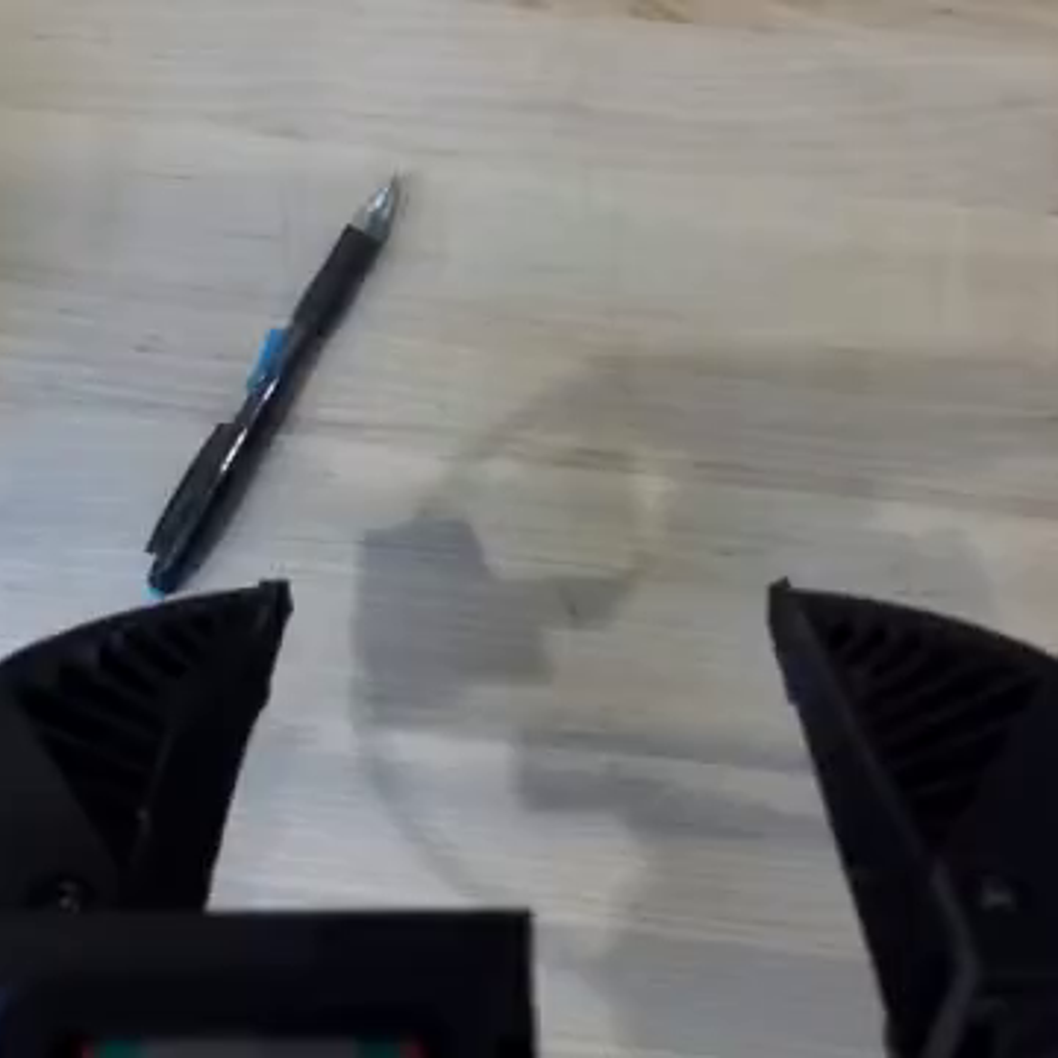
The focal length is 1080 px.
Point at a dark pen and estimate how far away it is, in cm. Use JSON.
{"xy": [207, 495], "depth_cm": 33.1}
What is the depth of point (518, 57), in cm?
32.7
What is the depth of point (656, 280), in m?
0.330
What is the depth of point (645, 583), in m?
0.336
